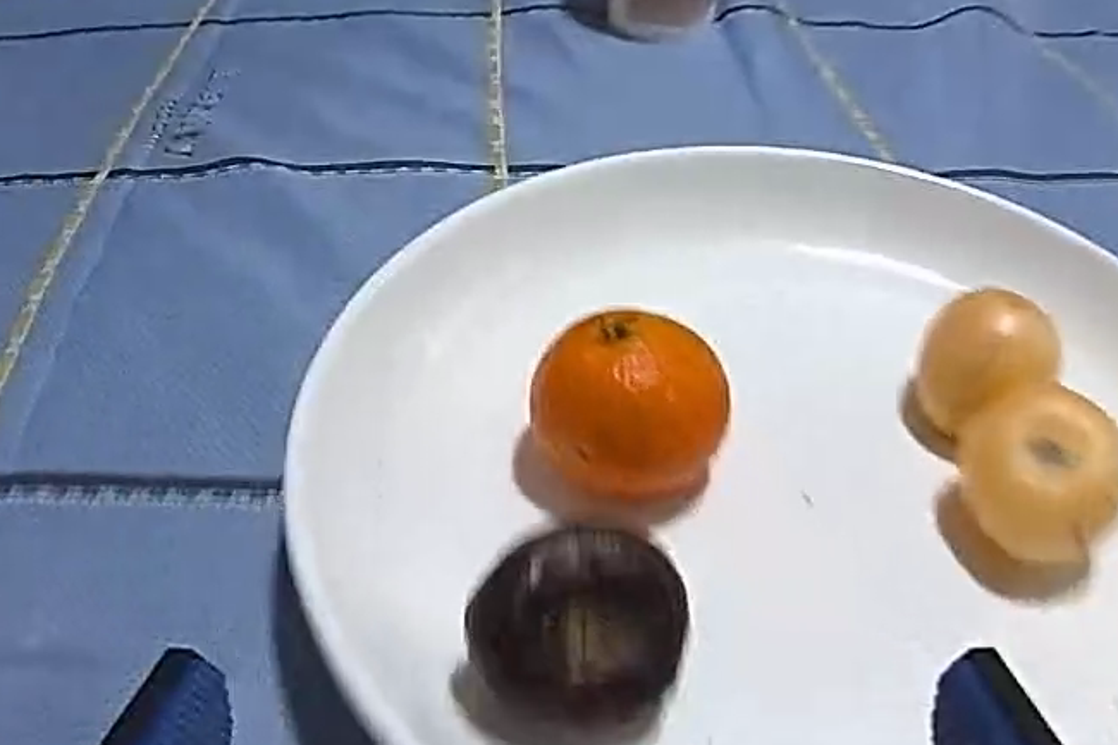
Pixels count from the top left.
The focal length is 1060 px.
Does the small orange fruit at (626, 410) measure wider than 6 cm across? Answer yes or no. No.
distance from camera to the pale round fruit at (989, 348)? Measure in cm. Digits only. 25.4
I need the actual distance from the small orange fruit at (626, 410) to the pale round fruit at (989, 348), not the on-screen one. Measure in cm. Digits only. 9.7
